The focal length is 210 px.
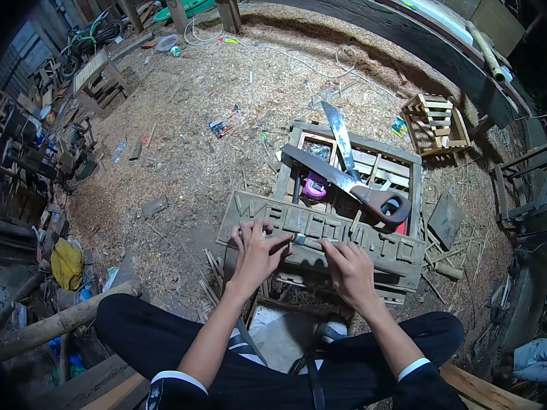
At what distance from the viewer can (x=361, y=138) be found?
52.3 cm

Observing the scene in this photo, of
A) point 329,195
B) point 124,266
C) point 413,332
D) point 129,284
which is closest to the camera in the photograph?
point 413,332

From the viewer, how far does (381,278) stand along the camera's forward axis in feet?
1.382

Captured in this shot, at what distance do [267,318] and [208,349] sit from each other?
33.0 cm

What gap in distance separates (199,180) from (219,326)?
2.482 ft

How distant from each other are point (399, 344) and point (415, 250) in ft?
0.796

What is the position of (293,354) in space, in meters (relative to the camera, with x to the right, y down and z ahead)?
(0.059, 0.487, 0.558)

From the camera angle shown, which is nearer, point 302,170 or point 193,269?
point 302,170

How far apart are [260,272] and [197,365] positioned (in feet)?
0.714

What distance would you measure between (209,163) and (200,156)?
2.80 inches

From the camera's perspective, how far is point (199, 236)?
889 mm

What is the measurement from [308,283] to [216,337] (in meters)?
0.234

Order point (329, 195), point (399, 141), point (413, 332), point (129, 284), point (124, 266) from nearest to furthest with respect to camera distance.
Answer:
1. point (413, 332)
2. point (329, 195)
3. point (129, 284)
4. point (124, 266)
5. point (399, 141)

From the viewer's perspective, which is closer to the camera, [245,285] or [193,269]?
[245,285]

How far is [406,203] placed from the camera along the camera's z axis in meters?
0.440

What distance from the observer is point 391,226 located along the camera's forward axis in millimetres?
458

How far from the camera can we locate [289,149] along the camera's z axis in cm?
51.8

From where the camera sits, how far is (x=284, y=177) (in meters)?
0.511

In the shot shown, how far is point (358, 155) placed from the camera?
535 millimetres

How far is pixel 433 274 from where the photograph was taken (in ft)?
2.559

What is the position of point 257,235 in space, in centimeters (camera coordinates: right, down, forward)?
(-3.1, 6.0, 40.7)

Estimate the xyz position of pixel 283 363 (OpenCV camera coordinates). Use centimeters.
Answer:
(2.3, 51.7, 54.5)
